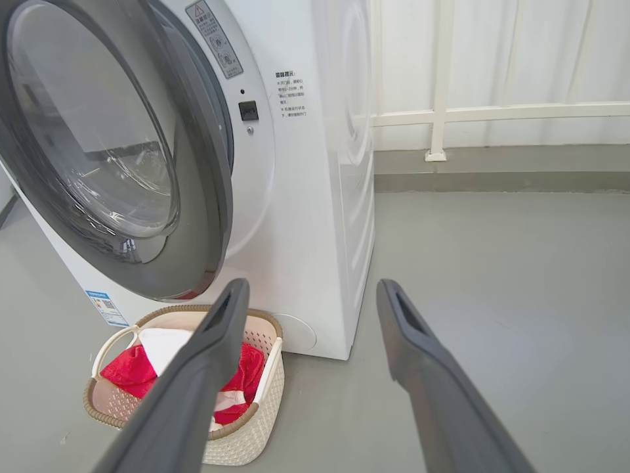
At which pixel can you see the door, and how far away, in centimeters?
(203, 198), 32.3 centimeters

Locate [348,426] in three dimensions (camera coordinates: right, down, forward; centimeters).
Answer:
(5.5, 31.3, 50.6)

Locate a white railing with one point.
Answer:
(440, 112)

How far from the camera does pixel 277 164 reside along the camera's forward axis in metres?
0.407

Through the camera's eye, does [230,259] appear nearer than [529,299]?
Yes

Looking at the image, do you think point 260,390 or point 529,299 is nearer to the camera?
point 260,390

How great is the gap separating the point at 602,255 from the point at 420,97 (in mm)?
756

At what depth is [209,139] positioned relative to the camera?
29.2cm

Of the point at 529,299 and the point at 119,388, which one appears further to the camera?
the point at 529,299

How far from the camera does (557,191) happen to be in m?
1.082

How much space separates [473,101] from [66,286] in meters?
1.514

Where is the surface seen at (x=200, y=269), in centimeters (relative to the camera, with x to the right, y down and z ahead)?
(-14.0, 4.1, 38.2)

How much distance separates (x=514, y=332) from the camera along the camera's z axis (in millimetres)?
632

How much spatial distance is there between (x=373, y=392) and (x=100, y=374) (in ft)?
1.523

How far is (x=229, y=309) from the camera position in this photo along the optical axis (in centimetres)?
8.5

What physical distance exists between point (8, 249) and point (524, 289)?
74.40 inches

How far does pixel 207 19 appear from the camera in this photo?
1.175 ft

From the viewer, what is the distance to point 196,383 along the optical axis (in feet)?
0.221

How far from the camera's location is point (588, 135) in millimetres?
1189
